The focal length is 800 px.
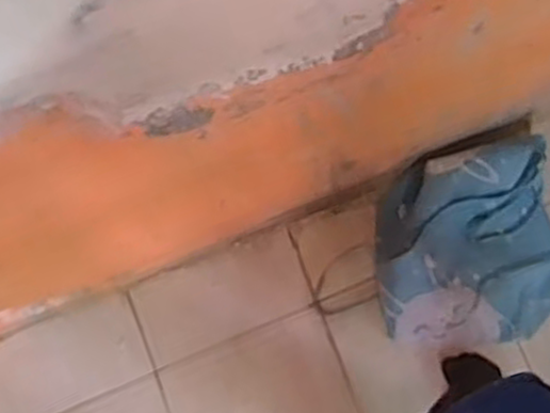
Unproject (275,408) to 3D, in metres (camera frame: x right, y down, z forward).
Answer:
(0.005, 0.363, 1.486)

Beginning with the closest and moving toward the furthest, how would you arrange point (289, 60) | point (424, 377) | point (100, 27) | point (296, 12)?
point (100, 27) → point (296, 12) → point (289, 60) → point (424, 377)

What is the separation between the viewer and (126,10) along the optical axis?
60.3cm

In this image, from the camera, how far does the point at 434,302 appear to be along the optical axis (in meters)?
1.430

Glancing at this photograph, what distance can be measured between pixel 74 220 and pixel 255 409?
56.4 centimetres

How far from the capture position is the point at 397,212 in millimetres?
1502

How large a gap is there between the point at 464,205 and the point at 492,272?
0.470 feet

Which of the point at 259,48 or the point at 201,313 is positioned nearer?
the point at 259,48

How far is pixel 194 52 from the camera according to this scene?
2.325ft

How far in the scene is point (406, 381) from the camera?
4.785 ft

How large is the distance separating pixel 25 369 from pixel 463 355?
30.77 inches

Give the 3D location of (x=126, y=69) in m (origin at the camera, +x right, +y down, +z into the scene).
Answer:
(-0.123, -0.115, 0.690)

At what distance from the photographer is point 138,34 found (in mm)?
637

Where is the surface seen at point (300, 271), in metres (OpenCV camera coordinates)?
(0.049, 0.120, 1.508)

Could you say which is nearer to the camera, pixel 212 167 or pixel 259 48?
pixel 259 48

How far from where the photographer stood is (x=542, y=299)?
145.8 centimetres

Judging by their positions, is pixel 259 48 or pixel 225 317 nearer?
pixel 259 48

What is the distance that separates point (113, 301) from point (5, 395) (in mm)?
242

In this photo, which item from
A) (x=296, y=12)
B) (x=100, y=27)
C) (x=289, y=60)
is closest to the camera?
(x=100, y=27)

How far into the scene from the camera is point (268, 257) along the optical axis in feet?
4.965

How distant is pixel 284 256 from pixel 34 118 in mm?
838

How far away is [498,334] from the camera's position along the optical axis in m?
1.454

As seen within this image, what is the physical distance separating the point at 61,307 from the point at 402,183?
2.147 ft
